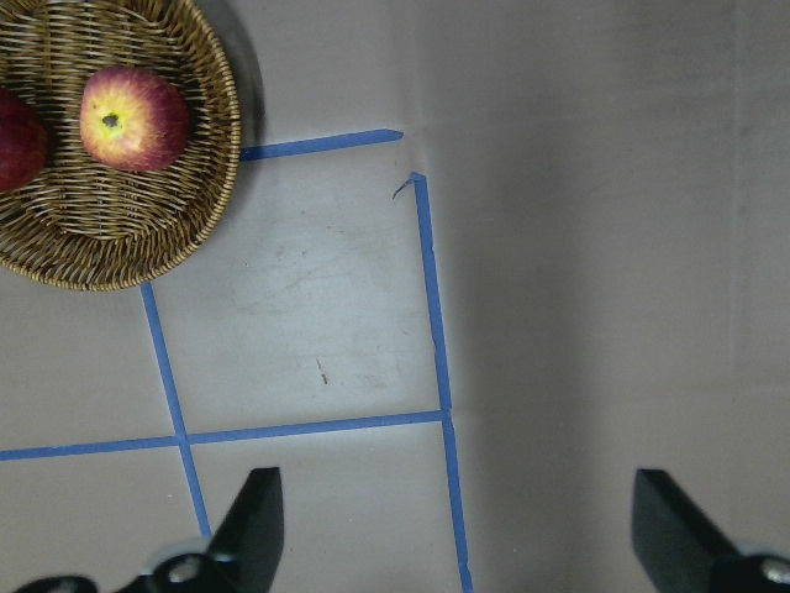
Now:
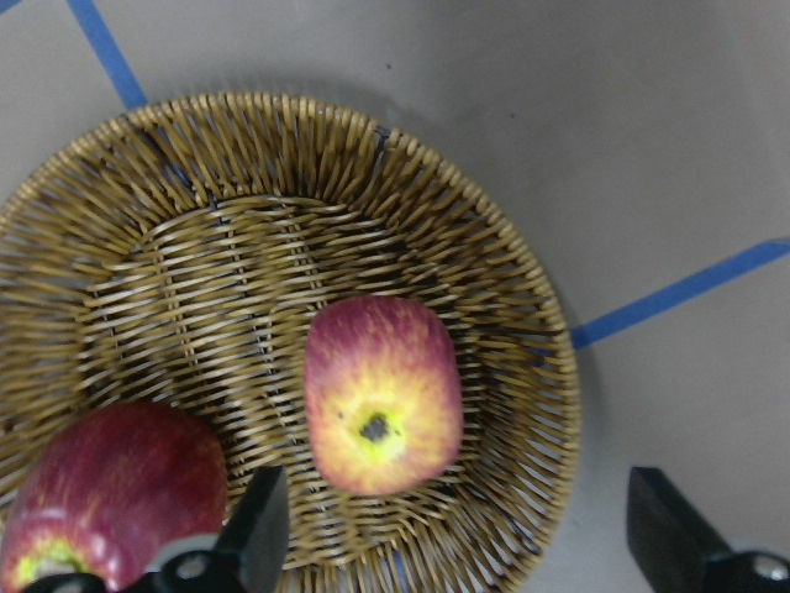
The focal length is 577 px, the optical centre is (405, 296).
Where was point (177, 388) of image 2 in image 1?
[36, 100]
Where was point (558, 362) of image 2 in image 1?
[233, 138]
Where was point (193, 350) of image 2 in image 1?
[51, 80]
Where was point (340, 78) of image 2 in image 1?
out of view
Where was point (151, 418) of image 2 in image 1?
[7, 94]
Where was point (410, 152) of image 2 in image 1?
out of view
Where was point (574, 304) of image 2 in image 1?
[273, 128]
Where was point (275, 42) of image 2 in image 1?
out of view
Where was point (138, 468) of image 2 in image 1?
out of view
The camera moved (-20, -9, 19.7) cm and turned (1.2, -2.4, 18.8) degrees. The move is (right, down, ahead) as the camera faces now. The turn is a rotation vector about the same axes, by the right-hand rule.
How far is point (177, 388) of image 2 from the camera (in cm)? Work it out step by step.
Match in image 1: (36, 100)
Lens distortion: small
Without the rotation = (36, 100) rotated by (-1.2, 2.4, -18.8) degrees = (31, 239)
Shift in y = 239 − 388 = -149 px
Pixels from centre = 239 − 296 = -57 px
Depth = (focal length × move down − pixels from centre × move ahead) ÷ shift = (577 × (-9) − (-57) × 19.7) ÷ (-149) = (-5193 − (-1122.9)) ÷ (-149) = -4070.1 ÷ (-149) = 27.3 cm
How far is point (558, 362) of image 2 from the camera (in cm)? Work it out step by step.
Match in image 1: (233, 138)
Lens distortion: small
Without the rotation = (233, 138) rotated by (-1.2, 2.4, -18.8) degrees = (220, 211)
Shift in x = 220 − 558 = -338 px
Pixels from centre = 220 − 405 = -185 px
Depth = (focal length × move right − pixels from centre × move ahead) ÷ shift = (577 × (-20) − (-185) × 19.7) ÷ (-338) = (-11540 − (-3644.5)) ÷ (-338) = -7895.5 ÷ (-338) = 23.4 cm
